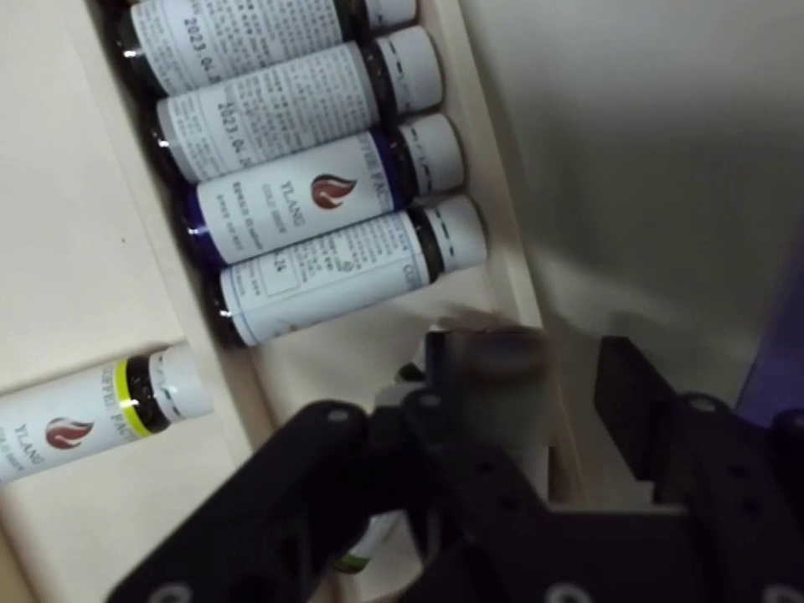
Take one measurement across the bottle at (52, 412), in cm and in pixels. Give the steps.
True span ≈ 2.2 cm
Endpoints: (43, 383), (69, 460)
Span in pixels = √((69 - 43)² + (460 - 383)²) = 81 px
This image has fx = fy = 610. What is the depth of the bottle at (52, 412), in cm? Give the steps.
Depth = focal length × true span / span in pixels = 610 × 2.2 / 81 = 16.6 cm
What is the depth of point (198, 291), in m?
0.167
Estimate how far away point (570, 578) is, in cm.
7.2
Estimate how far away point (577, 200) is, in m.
0.203
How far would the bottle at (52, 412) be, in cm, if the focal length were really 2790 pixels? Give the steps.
Depth = focal length × true span / span in pixels = 2790 × 2.2 / 81 = 75.8 cm
